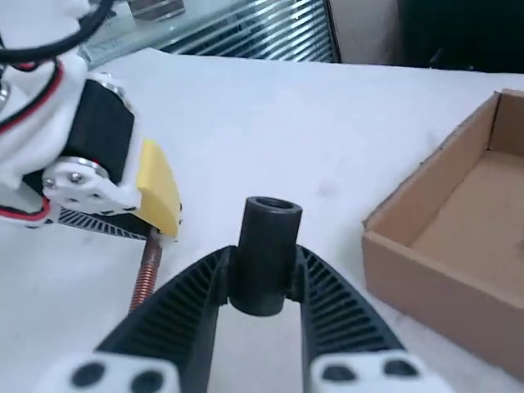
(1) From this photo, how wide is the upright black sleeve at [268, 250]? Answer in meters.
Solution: about 0.019 meters
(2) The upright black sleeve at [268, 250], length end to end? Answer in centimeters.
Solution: about 3.9 centimeters
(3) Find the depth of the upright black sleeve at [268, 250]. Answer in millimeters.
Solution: about 117 millimeters
